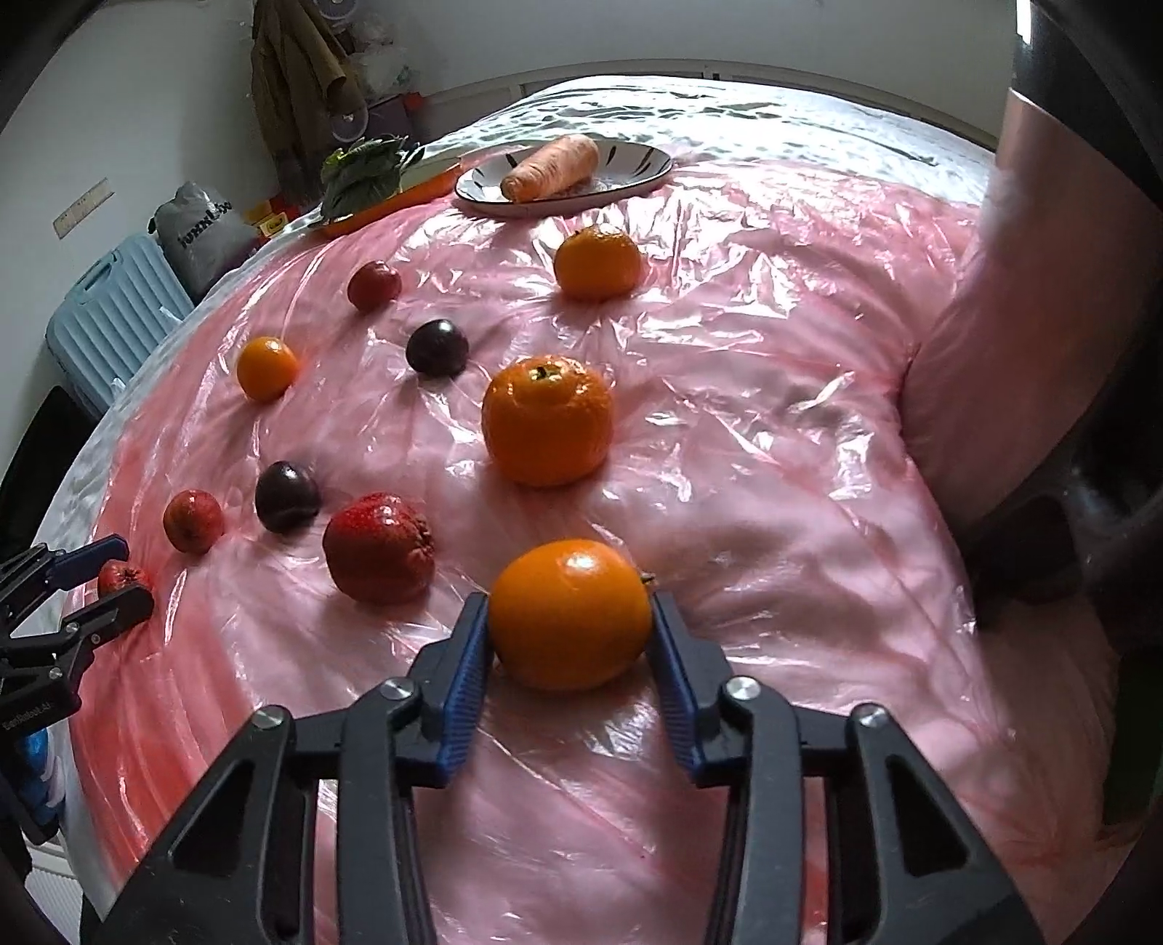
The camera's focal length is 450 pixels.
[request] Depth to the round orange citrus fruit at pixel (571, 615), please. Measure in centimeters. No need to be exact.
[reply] 10
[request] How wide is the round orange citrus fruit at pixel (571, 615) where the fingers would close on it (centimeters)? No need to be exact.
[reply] 4
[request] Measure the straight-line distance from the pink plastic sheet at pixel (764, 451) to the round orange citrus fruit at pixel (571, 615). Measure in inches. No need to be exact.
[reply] 3
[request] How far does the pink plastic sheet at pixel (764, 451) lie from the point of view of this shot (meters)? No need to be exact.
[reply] 0.14
